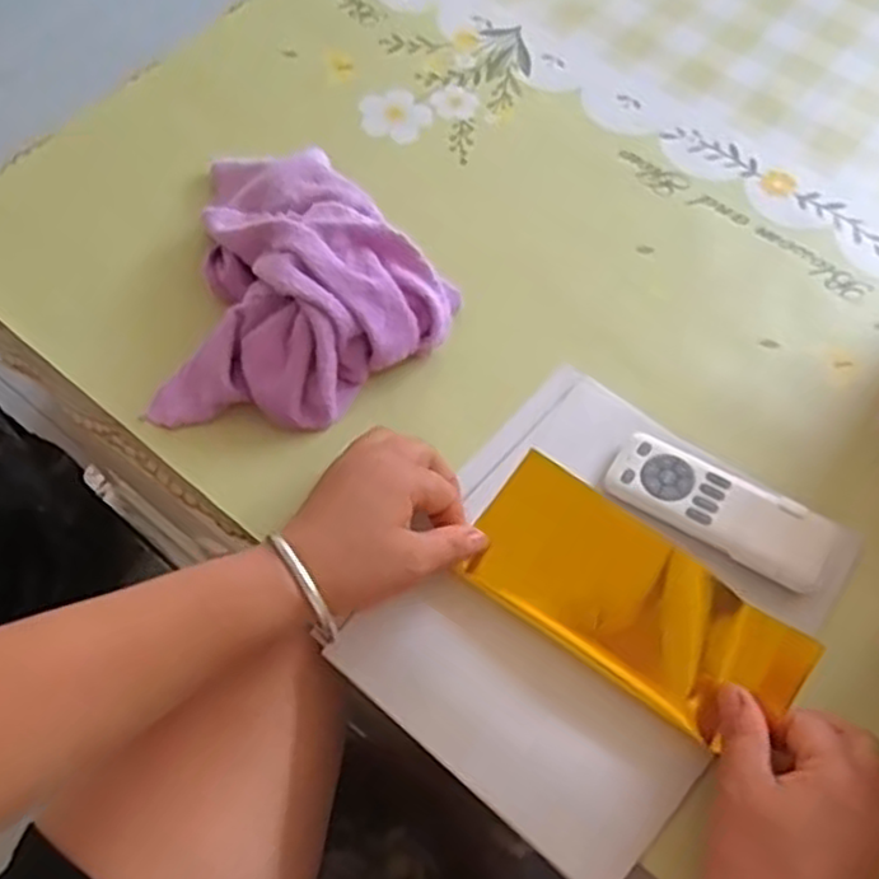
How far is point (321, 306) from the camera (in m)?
0.521
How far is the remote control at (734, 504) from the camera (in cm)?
49.8
